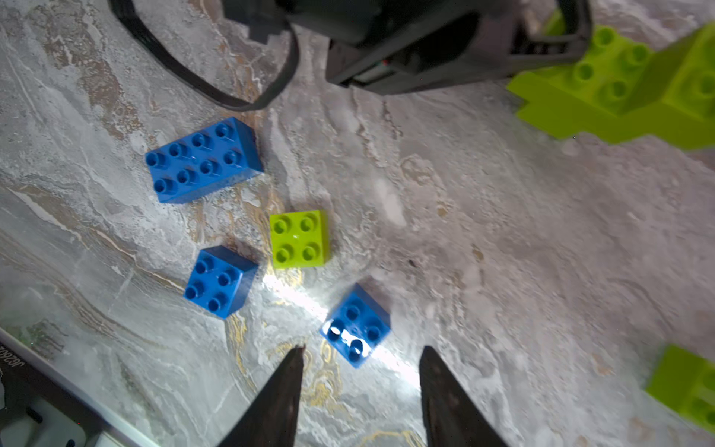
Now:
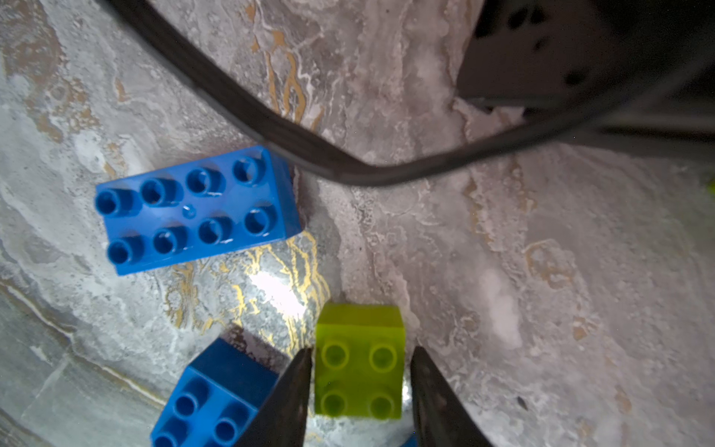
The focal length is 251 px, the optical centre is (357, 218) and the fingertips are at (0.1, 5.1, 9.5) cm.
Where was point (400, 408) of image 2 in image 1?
[319, 254]
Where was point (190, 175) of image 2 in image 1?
[193, 138]
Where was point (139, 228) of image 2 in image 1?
[169, 173]
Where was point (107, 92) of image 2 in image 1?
[146, 107]
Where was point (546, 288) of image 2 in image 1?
[416, 186]
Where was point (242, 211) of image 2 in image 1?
[222, 154]
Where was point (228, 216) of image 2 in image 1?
[215, 159]
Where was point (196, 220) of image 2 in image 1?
[198, 164]
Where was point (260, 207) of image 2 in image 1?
[232, 151]
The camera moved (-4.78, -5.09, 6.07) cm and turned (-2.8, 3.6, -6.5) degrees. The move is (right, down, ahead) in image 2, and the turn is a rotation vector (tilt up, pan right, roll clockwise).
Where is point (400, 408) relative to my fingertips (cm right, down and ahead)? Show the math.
In image 1: (319, 254)
Lens distortion: small
Without the rotation = (319, 254) rotated by (2.8, -3.6, 6.5) degrees = (300, 236)
Shift in y = 236 − 408 = -172 px
Pixels from centre = 236 − 218 = 18 px
Depth = (focal length × move down − pixels from centre × move ahead) ÷ shift = (251 × (-5.09) − 18 × 6.07) ÷ (-172) = (-1277.59 − 109.26) ÷ (-172) = -1386.85 ÷ (-172) = 8.1 cm
Right of the camera ≈ 1.4 cm
Down from the camera ≈ 5.7 cm
Offset = (right, down, depth) − fingertips = (1.4, 5.7, 8.1) − (0.1, 5.1, 9.5) = (1.3, 0.6, -1.4) cm
Would the fingertips close on that exact spot? yes
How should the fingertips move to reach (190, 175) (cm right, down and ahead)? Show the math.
In image 1: (193, 138)
Lens distortion: small, but non-square pixels can throw off triangulation
Estimated depth ≈ 8.4 cm
Right of the camera = (x − centre x) × depth ÷ focal length = (190 − 357) × 8.4 ÷ 251 = -5.6 cm
Down from the camera = (y − centre y) × depth ÷ focal length = (175 − 218) × 8.4 ÷ 251 = -1.4 cm
Offset = (right, down, depth) − fingertips = (-5.6, -1.4, 8.4) − (0.1, 5.1, 9.5) = (-5.7, -6.5, -1.1) cm
Would the fingertips close on that exact spot? no
